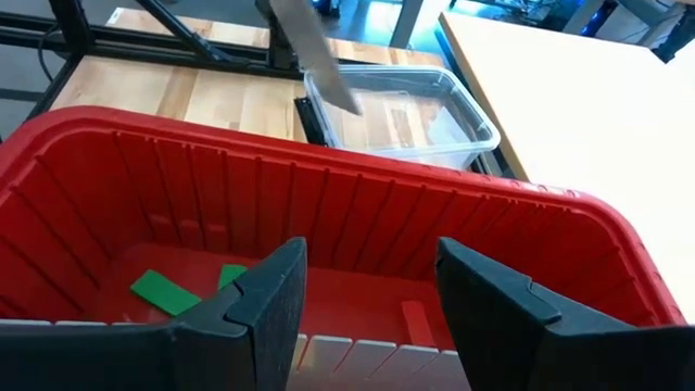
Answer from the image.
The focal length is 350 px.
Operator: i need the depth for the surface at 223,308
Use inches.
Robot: 2.5
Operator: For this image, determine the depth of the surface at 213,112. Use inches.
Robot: 24.7
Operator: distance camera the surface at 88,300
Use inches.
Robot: 14.8
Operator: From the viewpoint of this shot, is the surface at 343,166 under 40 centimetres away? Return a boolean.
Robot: True
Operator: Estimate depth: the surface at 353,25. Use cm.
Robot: 273.3
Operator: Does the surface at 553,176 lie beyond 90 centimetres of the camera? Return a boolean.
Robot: False
